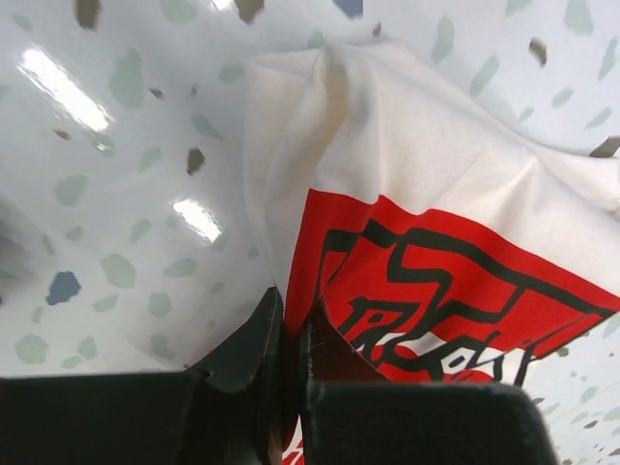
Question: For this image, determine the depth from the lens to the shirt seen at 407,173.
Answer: The shirt seen at 407,173 has a depth from the camera of 16.7 cm.

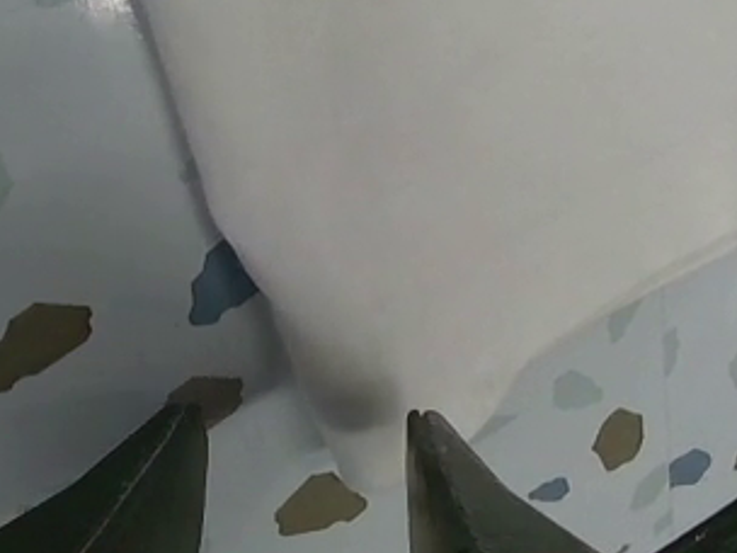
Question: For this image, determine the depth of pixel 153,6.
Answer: Pixel 153,6 has a depth from the camera of 12.6 cm.

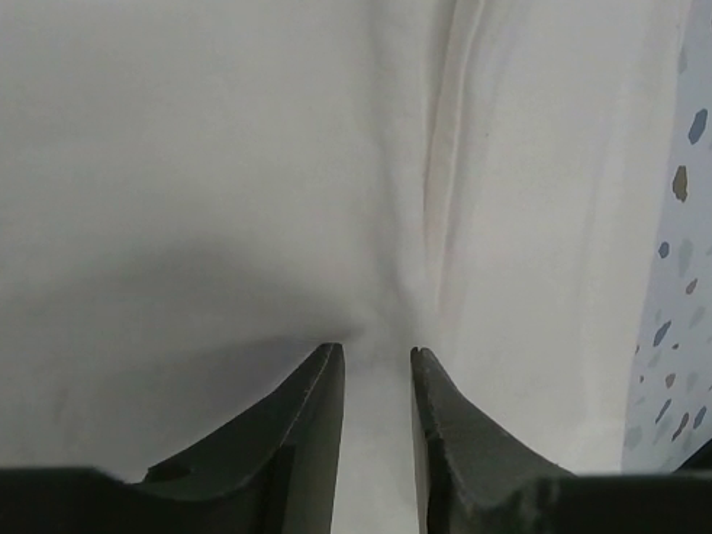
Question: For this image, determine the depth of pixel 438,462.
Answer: Pixel 438,462 has a depth from the camera of 7.9 cm.

